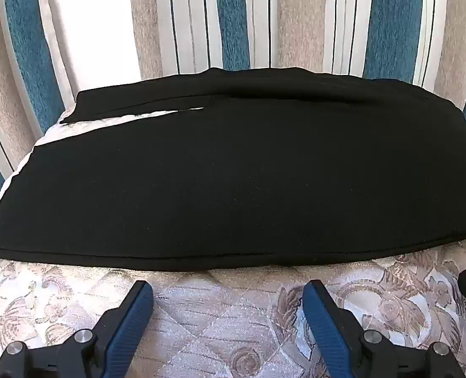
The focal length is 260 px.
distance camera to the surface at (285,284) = 115 millimetres
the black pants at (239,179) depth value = 160 millimetres
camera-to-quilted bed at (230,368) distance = 86 millimetres
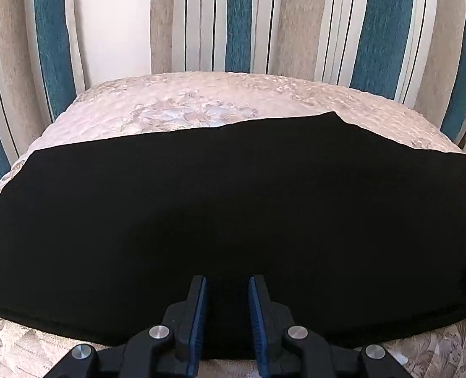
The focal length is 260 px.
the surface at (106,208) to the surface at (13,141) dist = 706 millimetres
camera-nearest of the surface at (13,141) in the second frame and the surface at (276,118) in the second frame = the surface at (276,118) in the second frame
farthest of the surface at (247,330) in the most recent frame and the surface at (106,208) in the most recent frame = the surface at (106,208) in the most recent frame
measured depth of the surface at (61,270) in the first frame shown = 120 millimetres
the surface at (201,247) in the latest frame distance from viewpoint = 133 millimetres
